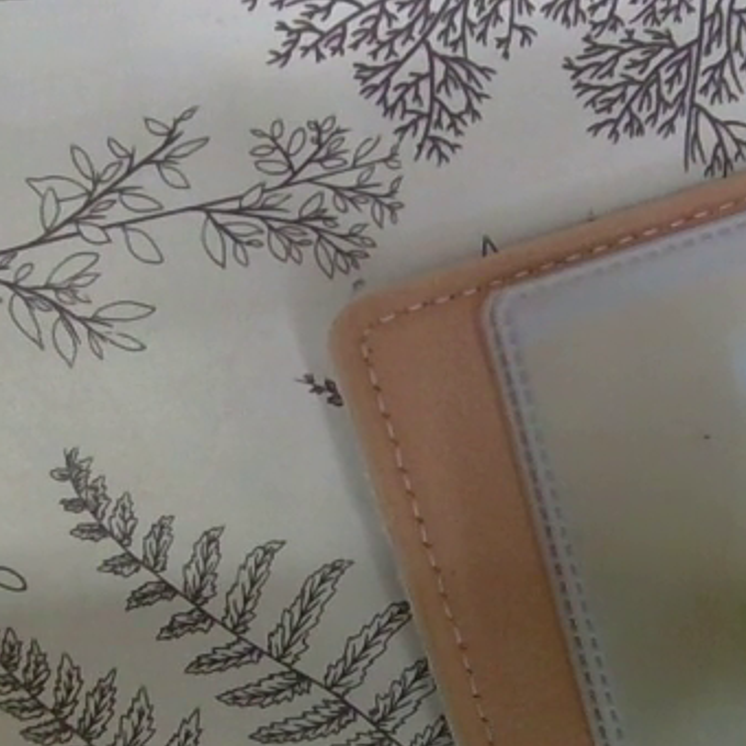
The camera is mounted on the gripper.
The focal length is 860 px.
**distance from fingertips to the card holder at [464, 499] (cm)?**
1.9

